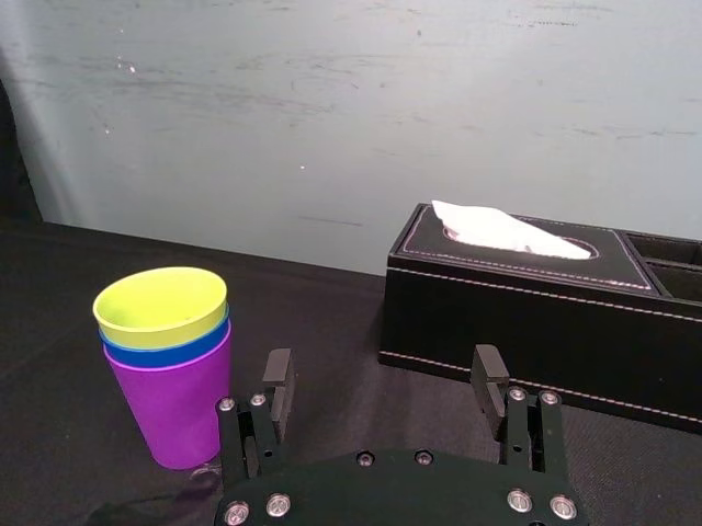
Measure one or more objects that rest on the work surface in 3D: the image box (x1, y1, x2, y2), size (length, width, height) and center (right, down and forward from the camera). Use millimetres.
- purple plastic cup: [103, 322, 231, 469], [57, 18, 79], [-89, 84, 231] mm

